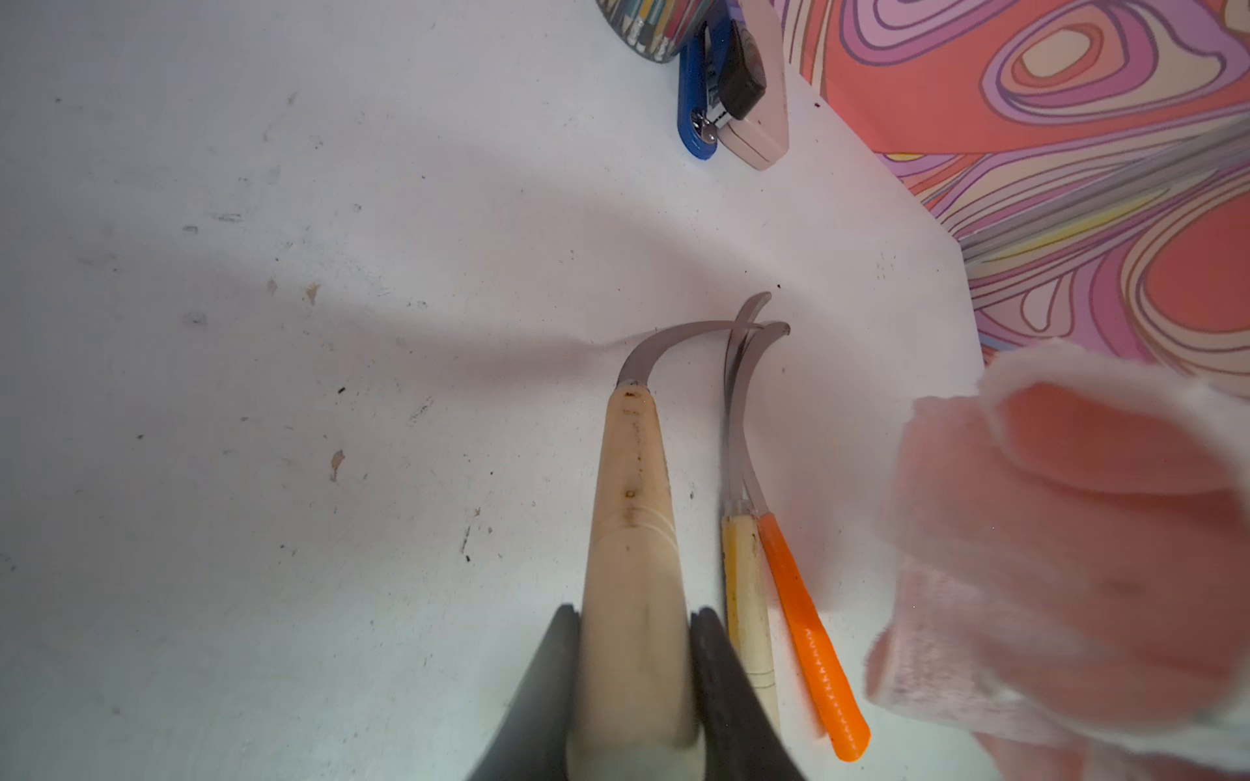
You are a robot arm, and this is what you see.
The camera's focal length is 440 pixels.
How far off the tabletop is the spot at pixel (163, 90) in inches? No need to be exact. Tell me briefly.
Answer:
It's 0 in up.
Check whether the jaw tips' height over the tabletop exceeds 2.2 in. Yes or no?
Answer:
yes
